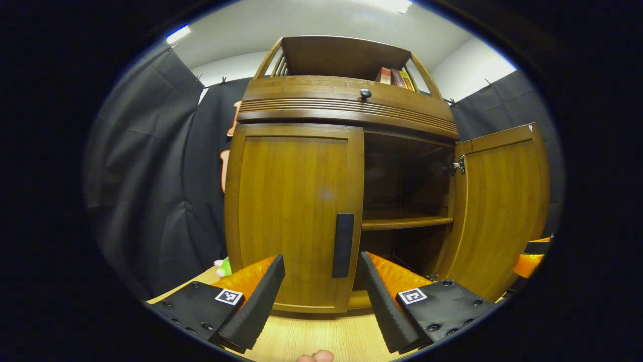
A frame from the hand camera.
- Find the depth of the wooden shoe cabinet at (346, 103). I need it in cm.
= 32.7
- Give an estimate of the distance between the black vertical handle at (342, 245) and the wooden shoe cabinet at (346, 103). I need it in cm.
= 35.0
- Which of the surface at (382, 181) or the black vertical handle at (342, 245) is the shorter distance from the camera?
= black vertical handle at (342, 245)
